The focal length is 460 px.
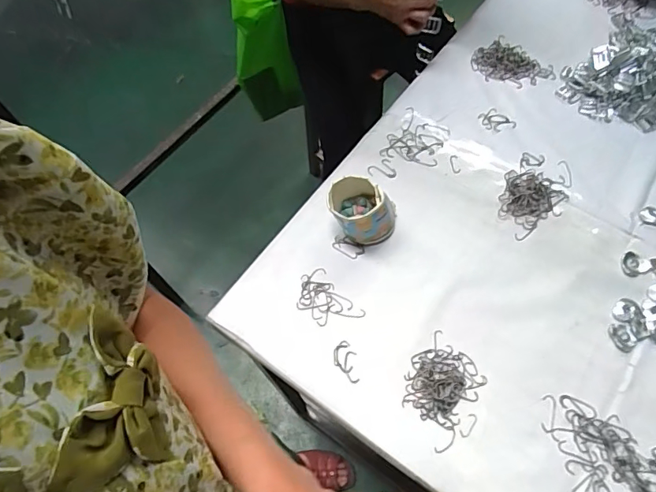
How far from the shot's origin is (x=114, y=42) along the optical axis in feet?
6.158

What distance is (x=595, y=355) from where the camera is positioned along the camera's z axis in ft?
1.832

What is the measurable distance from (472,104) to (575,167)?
0.658 ft

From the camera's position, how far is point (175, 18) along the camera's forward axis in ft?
6.573

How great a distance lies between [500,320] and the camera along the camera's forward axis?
0.595 meters

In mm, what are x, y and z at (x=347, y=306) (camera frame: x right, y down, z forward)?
(27, 82, 621)

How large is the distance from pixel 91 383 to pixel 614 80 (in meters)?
0.879

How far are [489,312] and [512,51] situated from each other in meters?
0.518

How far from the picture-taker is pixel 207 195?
1.838m

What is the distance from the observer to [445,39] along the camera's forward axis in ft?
2.878

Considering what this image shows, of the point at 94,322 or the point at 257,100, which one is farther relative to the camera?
the point at 257,100

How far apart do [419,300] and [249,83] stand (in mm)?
753

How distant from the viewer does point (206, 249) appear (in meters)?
1.613

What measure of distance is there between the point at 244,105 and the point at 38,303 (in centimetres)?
145.2

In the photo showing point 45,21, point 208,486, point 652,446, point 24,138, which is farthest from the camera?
point 45,21

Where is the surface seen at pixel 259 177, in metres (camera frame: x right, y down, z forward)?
(-0.255, -0.259, 1.770)

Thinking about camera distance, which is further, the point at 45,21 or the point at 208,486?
the point at 45,21

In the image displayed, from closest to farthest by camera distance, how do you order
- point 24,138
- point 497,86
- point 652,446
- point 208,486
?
point 24,138 < point 208,486 < point 652,446 < point 497,86

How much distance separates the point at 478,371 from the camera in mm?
567

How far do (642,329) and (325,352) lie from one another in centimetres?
41.4

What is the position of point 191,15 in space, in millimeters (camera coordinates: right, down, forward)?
(-584, -993, 2029)

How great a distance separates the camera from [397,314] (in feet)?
2.001
